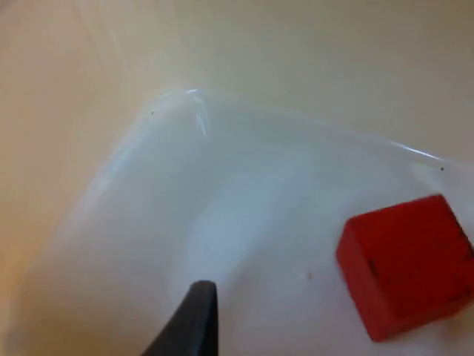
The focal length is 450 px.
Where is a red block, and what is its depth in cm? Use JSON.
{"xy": [405, 262], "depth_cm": 19.8}
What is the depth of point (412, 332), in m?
0.234
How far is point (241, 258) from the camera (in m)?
0.263
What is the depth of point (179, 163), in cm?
30.1
